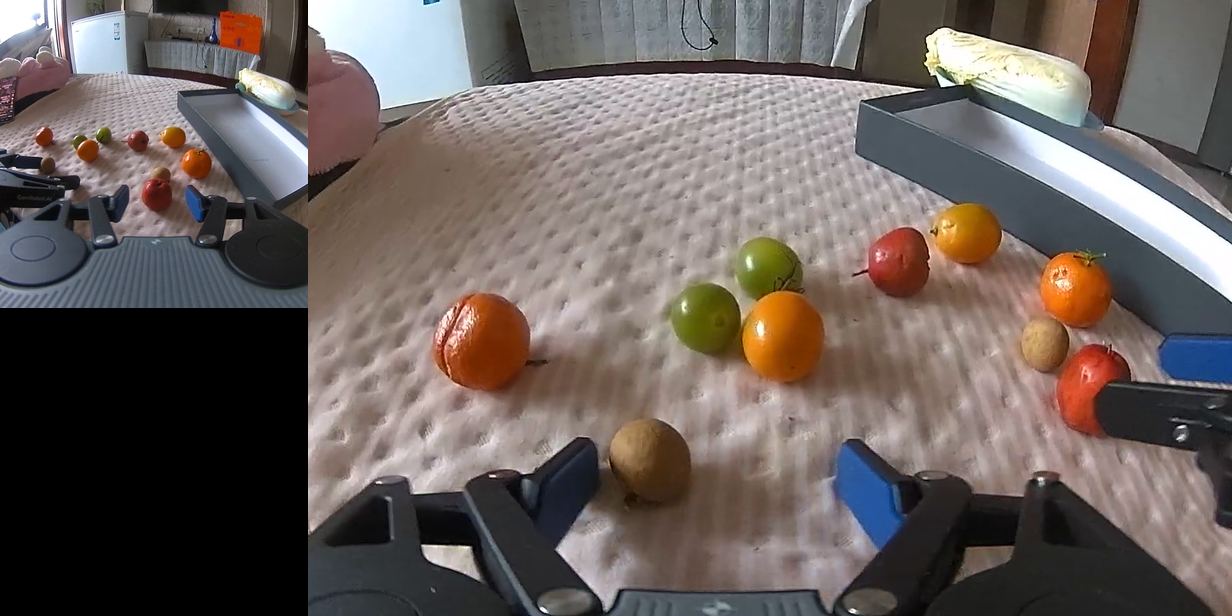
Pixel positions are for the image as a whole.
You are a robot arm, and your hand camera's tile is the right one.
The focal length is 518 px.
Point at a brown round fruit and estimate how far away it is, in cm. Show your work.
Location: (649, 459)
Edges: (649, 418), (649, 504)
Size in the image = 504 - 418 = 86 px
Real size ~ 2.6 cm
Distance from the camera = focal length * real size / size in the image = 518 * 2.6 / 86 = 15.7 cm
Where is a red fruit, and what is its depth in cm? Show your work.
Location: (898, 261)
Edges: (891, 297), (905, 227)
Size in the image = sqrt((905 - 891)**2 + (297 - 227)**2) = 71 px
Real size ~ 3.3 cm
Distance from the camera = focal length * real size / size in the image = 518 * 3.3 / 71 = 24.1 cm
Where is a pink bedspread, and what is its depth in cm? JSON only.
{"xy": [614, 170], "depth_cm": 33.6}
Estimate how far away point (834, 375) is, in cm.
19.8
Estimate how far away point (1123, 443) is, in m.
0.163
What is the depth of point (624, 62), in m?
1.661
